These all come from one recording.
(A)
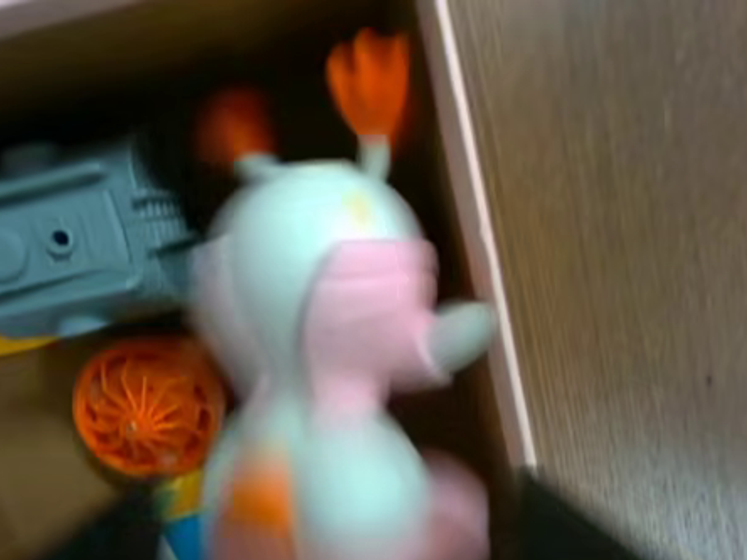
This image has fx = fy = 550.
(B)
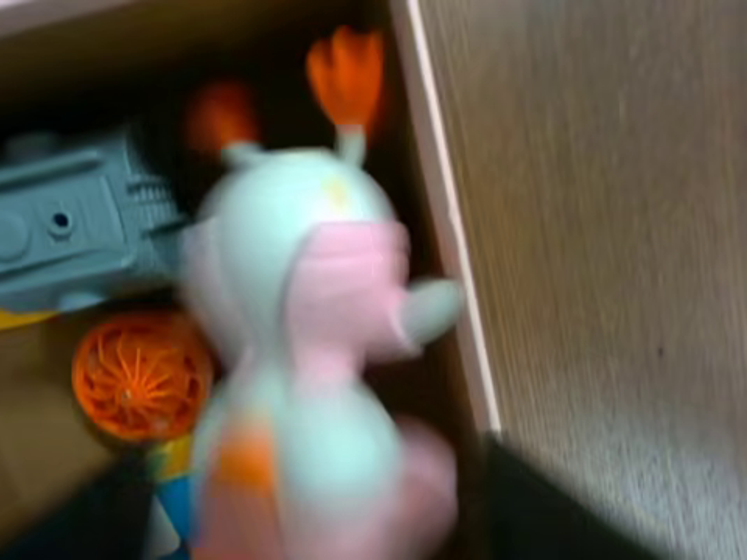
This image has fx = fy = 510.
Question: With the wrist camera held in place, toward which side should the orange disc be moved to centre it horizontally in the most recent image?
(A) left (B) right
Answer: B

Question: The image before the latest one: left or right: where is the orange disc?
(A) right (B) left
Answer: B

